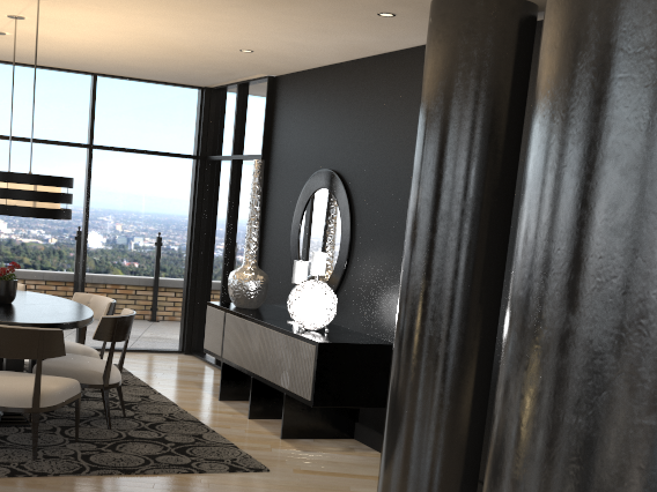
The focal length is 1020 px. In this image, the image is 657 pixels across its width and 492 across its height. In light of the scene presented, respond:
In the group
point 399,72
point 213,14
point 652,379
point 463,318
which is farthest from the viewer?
point 399,72

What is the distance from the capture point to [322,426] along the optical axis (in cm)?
720

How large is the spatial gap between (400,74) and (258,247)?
200 cm

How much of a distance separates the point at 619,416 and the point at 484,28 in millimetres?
4182

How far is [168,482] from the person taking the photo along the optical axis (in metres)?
5.69

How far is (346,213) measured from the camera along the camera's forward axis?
7694 millimetres

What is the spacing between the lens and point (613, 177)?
1388 millimetres

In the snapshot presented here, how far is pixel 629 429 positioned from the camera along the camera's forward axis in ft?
4.48

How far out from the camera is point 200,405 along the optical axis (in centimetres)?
797

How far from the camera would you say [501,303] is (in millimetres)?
5921

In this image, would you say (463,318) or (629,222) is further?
(463,318)

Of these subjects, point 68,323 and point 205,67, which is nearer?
point 68,323

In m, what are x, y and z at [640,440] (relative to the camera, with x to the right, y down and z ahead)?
(0.41, 0.26, 1.36)

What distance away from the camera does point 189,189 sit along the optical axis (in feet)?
34.7

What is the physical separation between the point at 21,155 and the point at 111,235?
3.82 feet

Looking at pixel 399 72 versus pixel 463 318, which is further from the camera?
pixel 399 72

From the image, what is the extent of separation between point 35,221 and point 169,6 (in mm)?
4279

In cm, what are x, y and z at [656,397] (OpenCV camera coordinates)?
(43, 20, 136)

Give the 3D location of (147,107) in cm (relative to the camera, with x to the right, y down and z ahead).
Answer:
(-181, -137, 1035)

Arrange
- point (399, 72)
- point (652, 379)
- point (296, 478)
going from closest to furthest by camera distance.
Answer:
1. point (652, 379)
2. point (296, 478)
3. point (399, 72)

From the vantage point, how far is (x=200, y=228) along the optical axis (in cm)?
1053

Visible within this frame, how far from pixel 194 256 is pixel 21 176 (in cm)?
451

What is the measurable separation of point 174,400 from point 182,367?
164cm
